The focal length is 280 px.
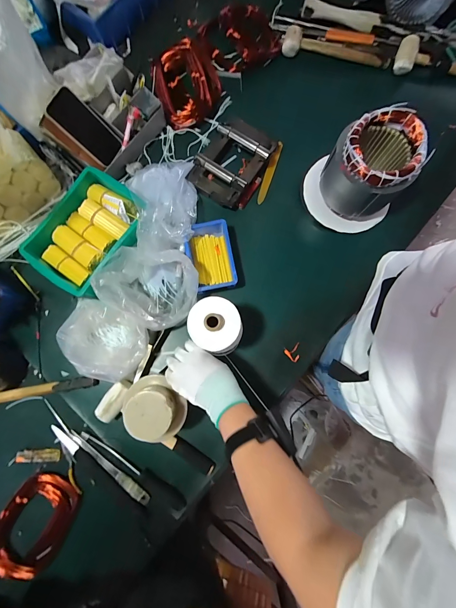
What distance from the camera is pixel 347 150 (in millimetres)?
500

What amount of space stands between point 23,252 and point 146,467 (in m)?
0.519

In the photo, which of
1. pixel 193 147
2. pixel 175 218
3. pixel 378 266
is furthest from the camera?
pixel 193 147

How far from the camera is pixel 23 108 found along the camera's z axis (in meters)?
0.551

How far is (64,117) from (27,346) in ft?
1.605

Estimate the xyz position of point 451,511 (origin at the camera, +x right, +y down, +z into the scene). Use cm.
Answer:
(11.5, 10.7, 15.1)

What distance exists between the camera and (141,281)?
64.2 centimetres

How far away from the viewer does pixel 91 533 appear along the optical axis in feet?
1.868

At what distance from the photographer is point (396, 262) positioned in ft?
1.408

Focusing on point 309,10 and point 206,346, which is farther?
point 309,10

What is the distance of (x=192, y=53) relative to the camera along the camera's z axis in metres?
0.678

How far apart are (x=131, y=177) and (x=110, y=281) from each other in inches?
10.72

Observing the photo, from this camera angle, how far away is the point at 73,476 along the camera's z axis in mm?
585

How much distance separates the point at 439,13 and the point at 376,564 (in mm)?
1114

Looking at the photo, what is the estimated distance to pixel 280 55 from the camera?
71.8cm

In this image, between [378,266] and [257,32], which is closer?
[378,266]

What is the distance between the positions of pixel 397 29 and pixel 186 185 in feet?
2.275

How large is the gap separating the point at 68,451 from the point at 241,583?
24.90 inches

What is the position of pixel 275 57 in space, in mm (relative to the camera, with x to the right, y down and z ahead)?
(121, -638, 716)

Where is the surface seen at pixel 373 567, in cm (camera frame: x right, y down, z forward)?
(10.3, 18.7, 20.8)

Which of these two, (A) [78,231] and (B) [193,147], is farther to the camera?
(B) [193,147]

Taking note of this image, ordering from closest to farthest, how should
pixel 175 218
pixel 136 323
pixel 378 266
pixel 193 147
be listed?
pixel 378 266
pixel 136 323
pixel 175 218
pixel 193 147

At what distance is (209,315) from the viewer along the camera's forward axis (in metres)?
0.463
